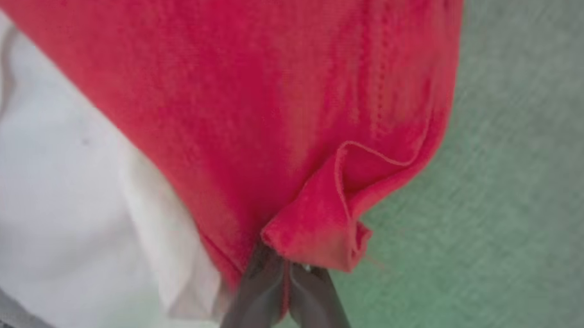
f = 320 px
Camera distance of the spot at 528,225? The distance between the lens and the spot at 528,225 is 96mm.
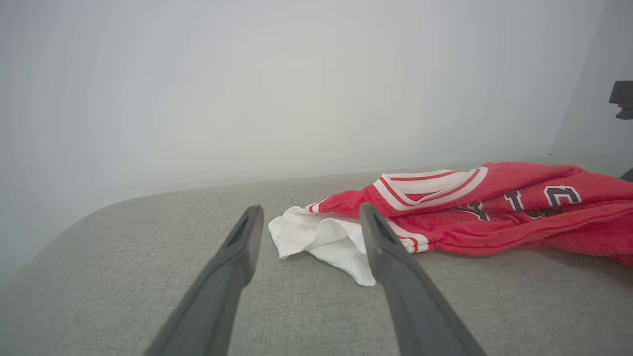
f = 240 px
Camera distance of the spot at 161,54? The distance between the lens and the spot at 161,54 is 404mm.
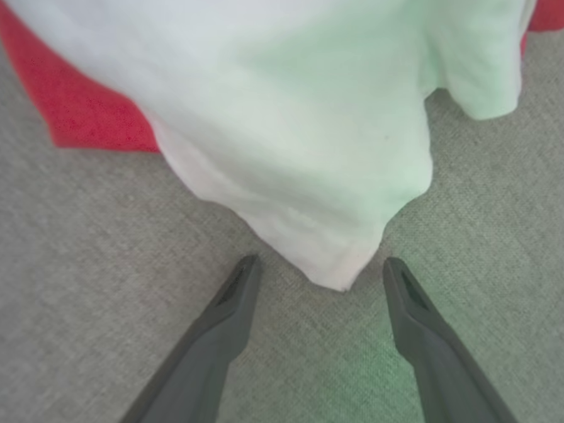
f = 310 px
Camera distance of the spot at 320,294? The distance between the lens and the spot at 320,294 is 102mm.
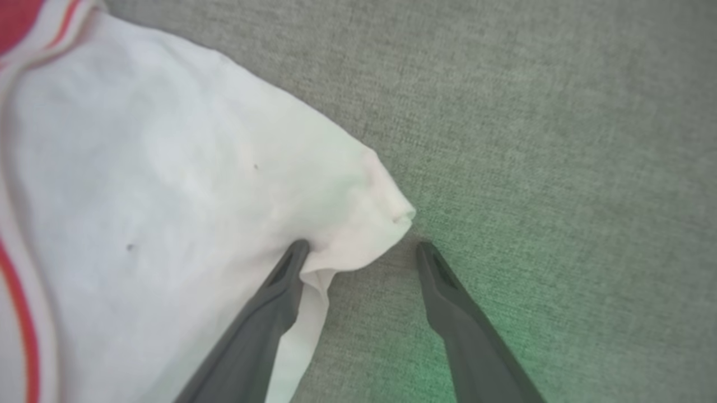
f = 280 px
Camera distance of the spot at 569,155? The distance between the lens and the spot at 569,155 is 95mm.
